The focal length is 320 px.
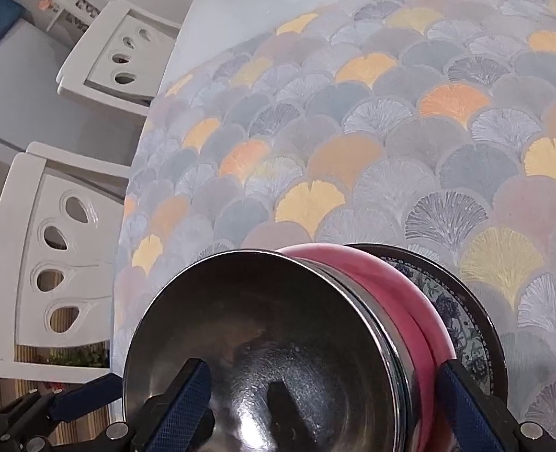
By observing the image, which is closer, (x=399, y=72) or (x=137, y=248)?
(x=399, y=72)

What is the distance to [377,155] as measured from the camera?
0.243 m

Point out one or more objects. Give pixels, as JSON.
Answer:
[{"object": "steel bowl", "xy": [275, 403]}]

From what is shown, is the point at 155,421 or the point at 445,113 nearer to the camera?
the point at 155,421

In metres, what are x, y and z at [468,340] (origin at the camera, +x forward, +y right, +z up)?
(0.146, 0.105, -0.061)

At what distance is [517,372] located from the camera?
138 mm

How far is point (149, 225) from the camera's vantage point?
37.7 cm

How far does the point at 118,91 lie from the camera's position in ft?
1.832

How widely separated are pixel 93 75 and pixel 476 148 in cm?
66.7

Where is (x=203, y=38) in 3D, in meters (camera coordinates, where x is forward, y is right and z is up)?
(0.496, -0.142, 0.339)

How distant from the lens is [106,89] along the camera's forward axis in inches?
21.37

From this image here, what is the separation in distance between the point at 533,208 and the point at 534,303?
6.4 cm

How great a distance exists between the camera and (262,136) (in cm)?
31.5

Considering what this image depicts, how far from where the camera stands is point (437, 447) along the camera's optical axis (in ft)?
0.309

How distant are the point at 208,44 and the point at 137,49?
0.939ft

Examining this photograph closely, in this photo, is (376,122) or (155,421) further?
(376,122)

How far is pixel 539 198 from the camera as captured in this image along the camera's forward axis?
16.3 cm

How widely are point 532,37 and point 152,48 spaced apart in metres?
0.747
